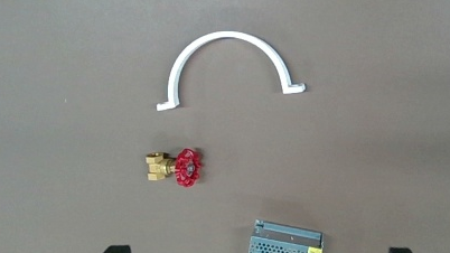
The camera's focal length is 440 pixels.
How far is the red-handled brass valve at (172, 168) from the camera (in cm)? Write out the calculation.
Real size ≈ 7.3 cm
Edges: (148, 172), (200, 165)
Size in the image = √((200 - 148)² + (172 - 165)²) = 52 px
Depth = focal length × real size / size in the image = 440 × 7.3 / 52 = 61.8 cm
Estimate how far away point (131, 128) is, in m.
0.61
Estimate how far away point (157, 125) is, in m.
0.61
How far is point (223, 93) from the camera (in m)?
0.60
